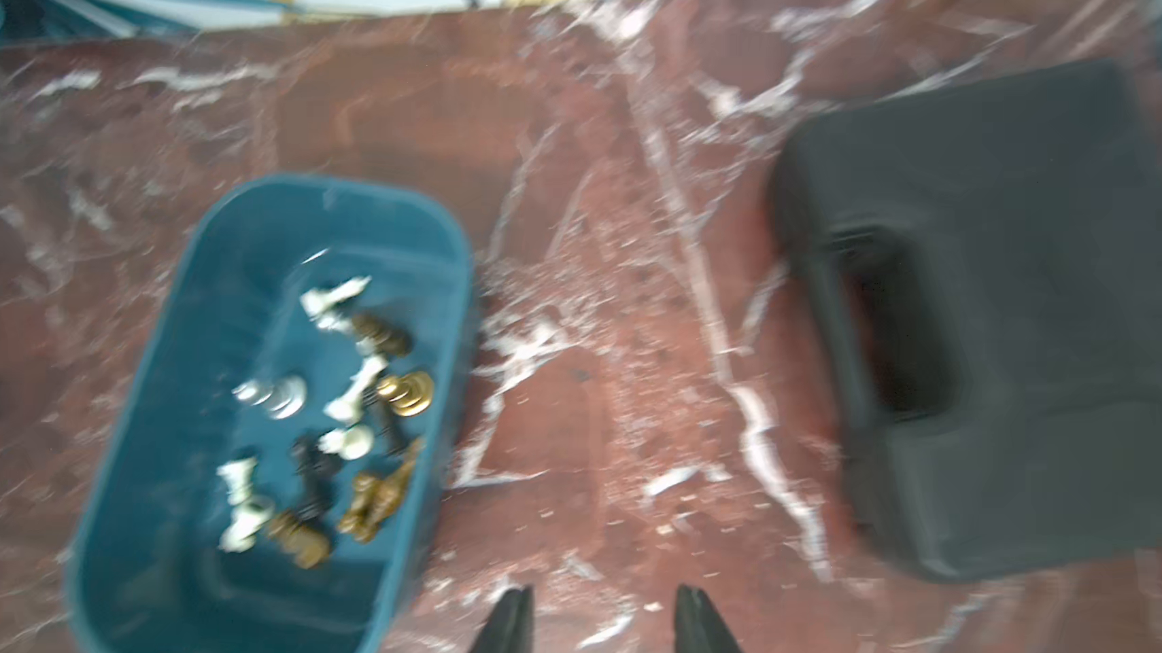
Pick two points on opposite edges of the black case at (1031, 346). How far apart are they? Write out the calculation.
True size ≈ 22.5 cm
Opposite edges: (970, 85), (1081, 558)
Apparent size = √((1081 - 970)² + (558 - 85)²) = 486 px
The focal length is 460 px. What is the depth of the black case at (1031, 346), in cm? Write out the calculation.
Distance from the camera = focal length × true size / apparent size = 460 × 22.5 / 486 = 21.3 cm
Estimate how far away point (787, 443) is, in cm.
28.0
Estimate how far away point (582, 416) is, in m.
0.290
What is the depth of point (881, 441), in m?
0.221
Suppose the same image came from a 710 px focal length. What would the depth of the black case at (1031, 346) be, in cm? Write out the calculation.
Distance from the camera = focal length × true size / apparent size = 710 × 22.5 / 486 = 32.9 cm
